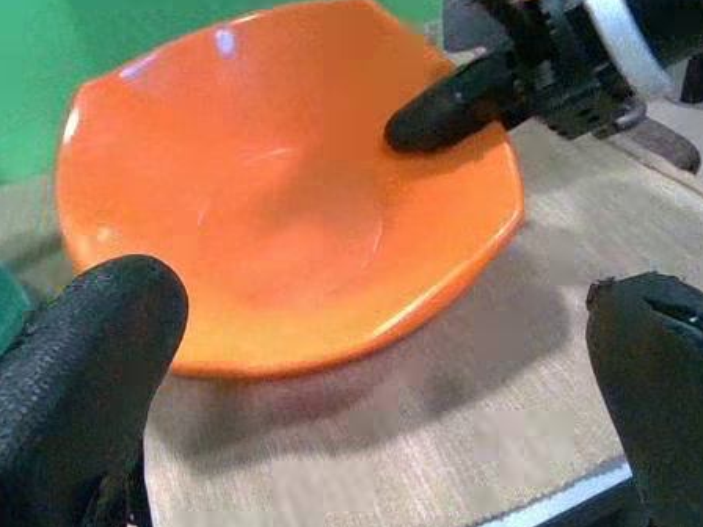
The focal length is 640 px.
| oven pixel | No oven visible. |
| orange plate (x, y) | (275, 187) |
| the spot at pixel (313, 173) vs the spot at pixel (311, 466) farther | The spot at pixel (313, 173). |
